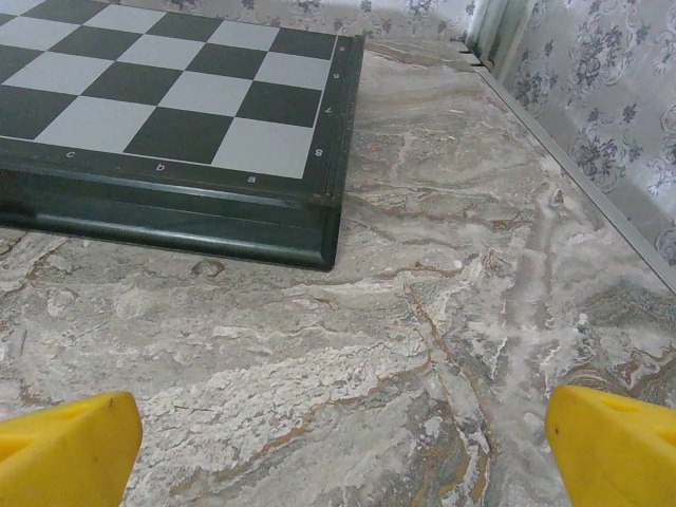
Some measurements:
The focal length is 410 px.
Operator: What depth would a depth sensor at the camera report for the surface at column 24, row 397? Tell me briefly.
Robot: The camera is 14.8cm from the surface at column 24, row 397.
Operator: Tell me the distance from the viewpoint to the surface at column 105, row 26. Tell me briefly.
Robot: That's 26.0cm.
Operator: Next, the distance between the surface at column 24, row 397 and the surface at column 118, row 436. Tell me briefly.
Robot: Around 9.2cm.
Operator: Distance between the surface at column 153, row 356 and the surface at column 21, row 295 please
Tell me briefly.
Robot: It comes to 6.7cm.
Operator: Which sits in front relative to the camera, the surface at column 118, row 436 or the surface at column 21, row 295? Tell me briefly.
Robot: The surface at column 118, row 436 is closer to the camera.
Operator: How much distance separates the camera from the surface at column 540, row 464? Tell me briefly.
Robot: It's about 15.1cm away.
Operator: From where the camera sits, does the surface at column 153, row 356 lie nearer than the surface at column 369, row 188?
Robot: Yes.
